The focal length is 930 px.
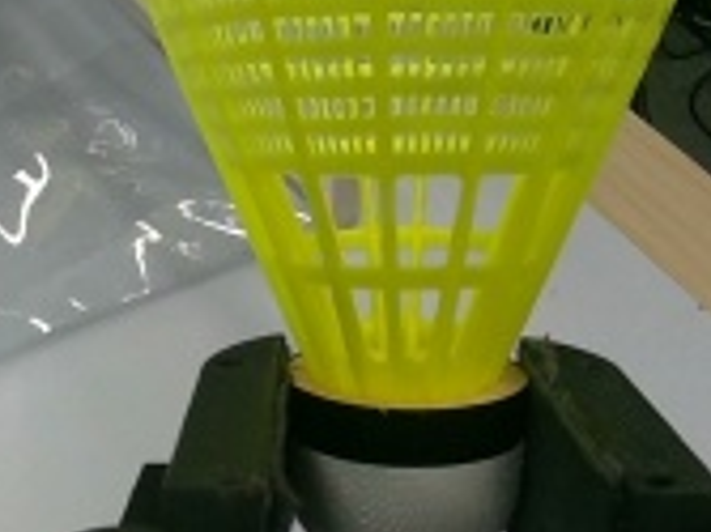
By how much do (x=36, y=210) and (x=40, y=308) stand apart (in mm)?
46

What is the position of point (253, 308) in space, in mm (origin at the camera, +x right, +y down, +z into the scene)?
(-35, 15, 316)

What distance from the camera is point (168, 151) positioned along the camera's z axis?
36.0 cm

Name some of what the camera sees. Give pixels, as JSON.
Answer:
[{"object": "rounded silver-grey cork", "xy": [406, 500]}]

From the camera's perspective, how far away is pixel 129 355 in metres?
0.292

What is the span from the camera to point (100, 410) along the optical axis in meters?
0.276

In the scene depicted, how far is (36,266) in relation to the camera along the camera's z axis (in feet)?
1.014

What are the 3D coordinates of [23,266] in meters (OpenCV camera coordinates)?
(-0.111, 0.000, 0.308)

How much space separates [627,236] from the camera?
16.19 inches

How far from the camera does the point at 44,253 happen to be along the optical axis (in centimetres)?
31.4

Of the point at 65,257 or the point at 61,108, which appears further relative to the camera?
the point at 61,108

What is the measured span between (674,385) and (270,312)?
0.477 feet

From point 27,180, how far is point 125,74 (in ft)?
0.246

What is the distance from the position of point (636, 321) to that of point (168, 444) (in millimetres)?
179

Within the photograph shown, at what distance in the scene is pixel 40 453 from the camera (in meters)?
0.263

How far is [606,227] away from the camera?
14.91 inches
